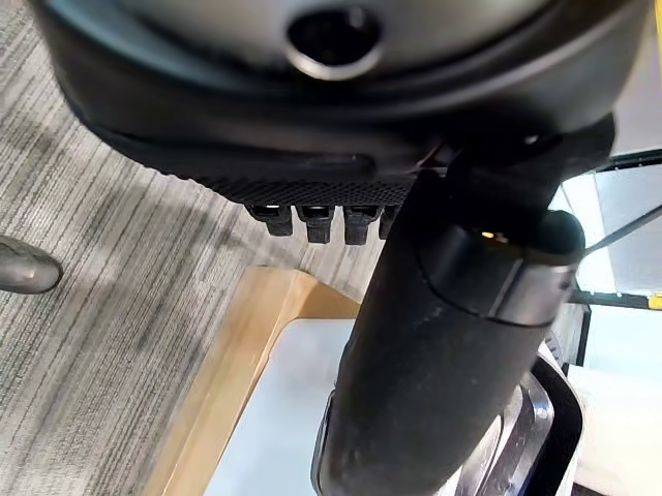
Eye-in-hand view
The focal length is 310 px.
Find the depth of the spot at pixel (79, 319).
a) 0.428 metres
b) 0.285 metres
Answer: a)
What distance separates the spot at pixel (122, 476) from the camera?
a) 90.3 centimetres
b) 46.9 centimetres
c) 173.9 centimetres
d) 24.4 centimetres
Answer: b)
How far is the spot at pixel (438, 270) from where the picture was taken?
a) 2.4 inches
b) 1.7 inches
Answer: a)
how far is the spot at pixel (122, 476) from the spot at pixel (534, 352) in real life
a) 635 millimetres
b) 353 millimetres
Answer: a)
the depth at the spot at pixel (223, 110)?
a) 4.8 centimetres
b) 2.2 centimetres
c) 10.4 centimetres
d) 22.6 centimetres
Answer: a)
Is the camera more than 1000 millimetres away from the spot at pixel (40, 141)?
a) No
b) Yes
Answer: a)
